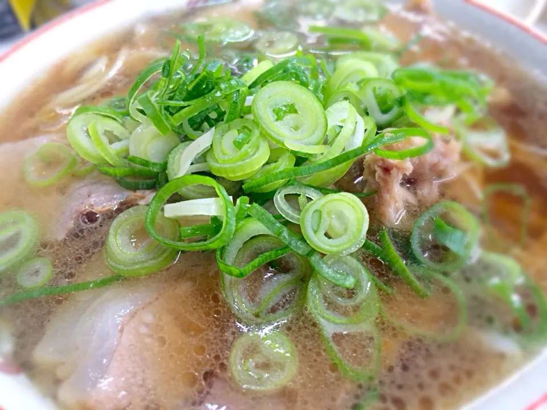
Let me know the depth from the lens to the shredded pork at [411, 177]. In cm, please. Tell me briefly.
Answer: Somewhere near 17.3 centimeters.
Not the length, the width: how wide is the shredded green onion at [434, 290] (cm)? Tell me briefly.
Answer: Approximately 1.8 centimeters.
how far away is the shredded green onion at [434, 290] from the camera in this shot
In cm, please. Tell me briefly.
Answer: Looks like 15.4 centimeters.
